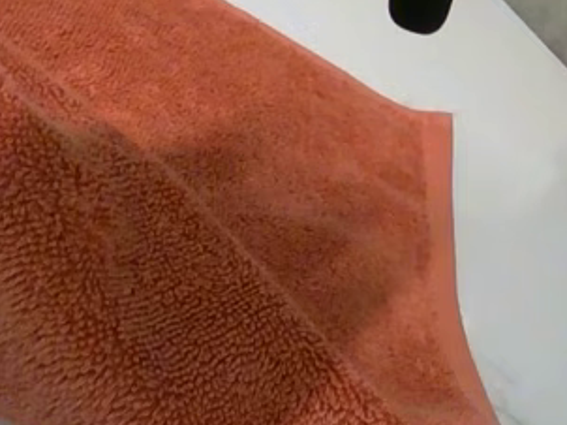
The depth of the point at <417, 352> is 25.6 centimetres.
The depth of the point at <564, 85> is 55.6 centimetres.
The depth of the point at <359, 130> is 32.5 centimetres.
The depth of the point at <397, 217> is 30.2 centimetres.
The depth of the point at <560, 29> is 58.7 centimetres.
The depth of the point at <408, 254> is 29.1 centimetres.
